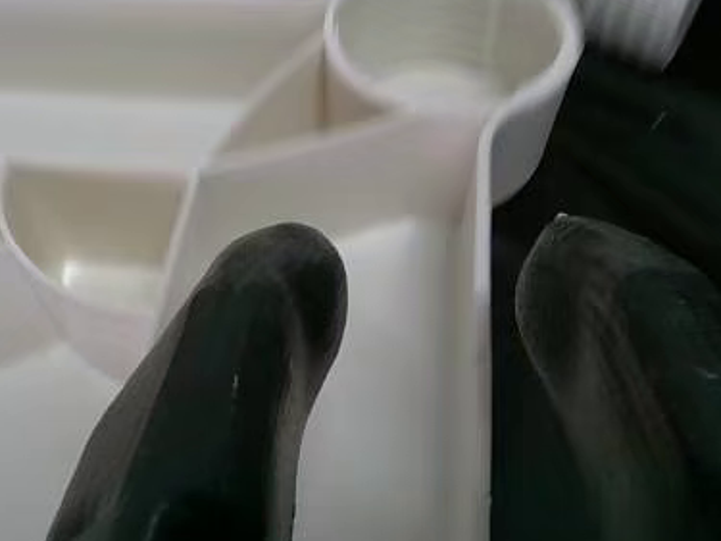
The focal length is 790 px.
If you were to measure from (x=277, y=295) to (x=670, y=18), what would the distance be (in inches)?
5.58

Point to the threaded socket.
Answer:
[450, 41]

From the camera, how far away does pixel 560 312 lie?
0.276ft

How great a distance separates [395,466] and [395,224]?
0.054m

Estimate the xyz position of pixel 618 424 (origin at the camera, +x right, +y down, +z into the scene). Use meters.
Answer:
(0.023, 0.013, 0.070)

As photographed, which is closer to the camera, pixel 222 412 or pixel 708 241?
pixel 222 412

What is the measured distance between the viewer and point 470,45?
0.170 metres

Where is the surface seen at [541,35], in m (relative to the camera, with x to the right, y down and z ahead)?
(0.038, -0.049, 0.159)

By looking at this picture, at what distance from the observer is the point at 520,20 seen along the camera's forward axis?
0.532 ft

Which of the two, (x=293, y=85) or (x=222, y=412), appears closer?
(x=222, y=412)

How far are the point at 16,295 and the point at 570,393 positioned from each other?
0.097 meters

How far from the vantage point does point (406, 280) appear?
14.4 cm

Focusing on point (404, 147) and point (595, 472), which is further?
point (404, 147)

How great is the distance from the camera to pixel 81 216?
15.0 centimetres

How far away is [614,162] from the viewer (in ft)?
0.541

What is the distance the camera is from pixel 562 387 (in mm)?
84

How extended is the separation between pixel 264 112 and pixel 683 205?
0.285ft

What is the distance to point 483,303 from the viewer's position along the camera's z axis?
0.416ft
